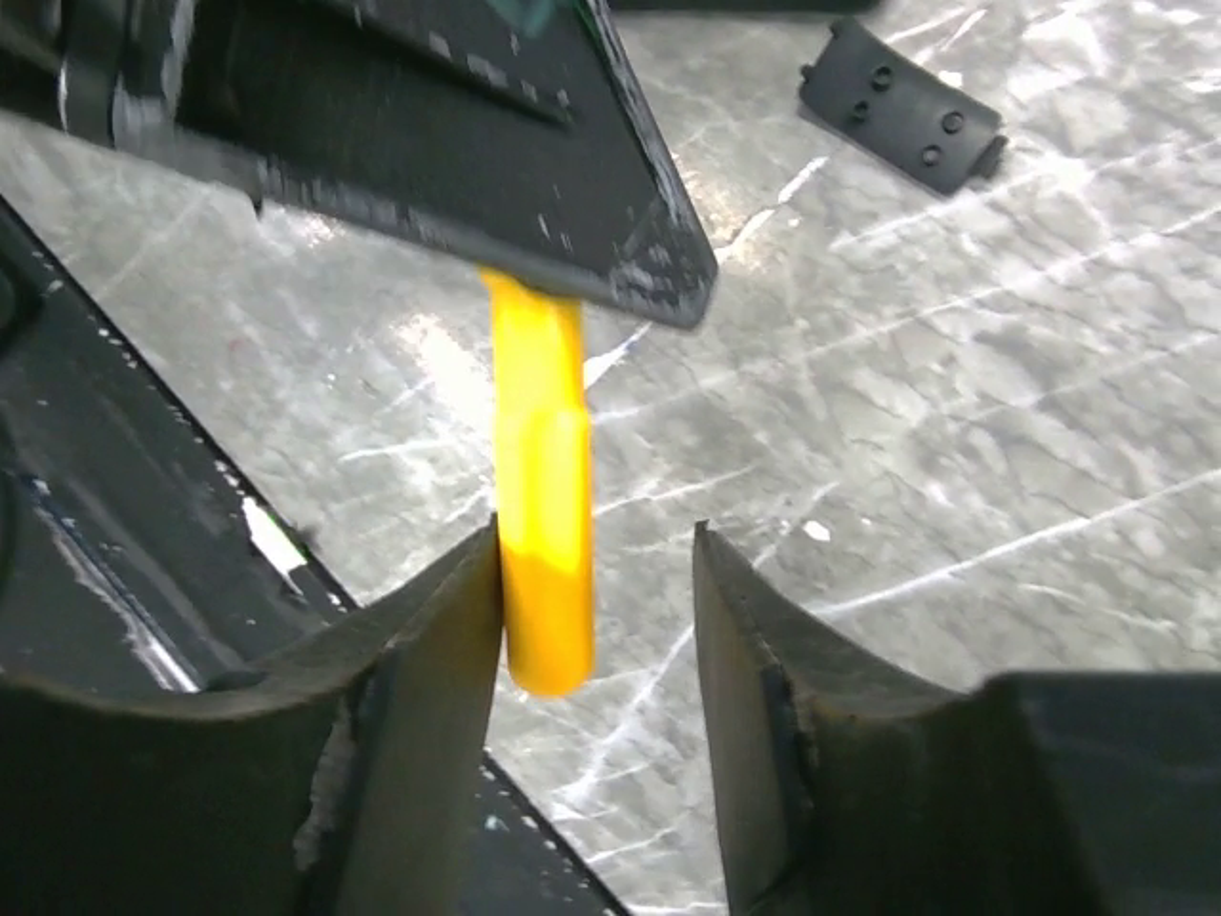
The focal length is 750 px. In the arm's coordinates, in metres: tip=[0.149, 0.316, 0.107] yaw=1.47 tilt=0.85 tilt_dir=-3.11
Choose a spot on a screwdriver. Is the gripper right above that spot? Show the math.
Screwdriver: pixel (544, 462)
Going straight down, the gripper lands at: (597, 547)
Gap right in the image ≈ -0.004 m
Gap up in the image ≈ 0.018 m
Image right, in the arm's axes = (cos(yaw), sin(yaw)) = (cos(1.47), sin(1.47)) = (0.101, 0.995)
Image up, in the arm's axes = (-sin(yaw), cos(yaw)) = (-0.995, 0.101)
Move = gap right × image right + gap up × image up = -0.004 × (0.101, 0.995) + 0.018 × (-0.995, 0.101) = (-0.018, -0.002) m
Goal = tip + move = (0.149, 0.316) + (-0.018, -0.002) = (0.131, 0.314) m
Length of the move = √((-0.018)² + (-0.002)²) = 0.018 m
Lined up (within 0.02 m)? 0.018 < 0.02, so yes
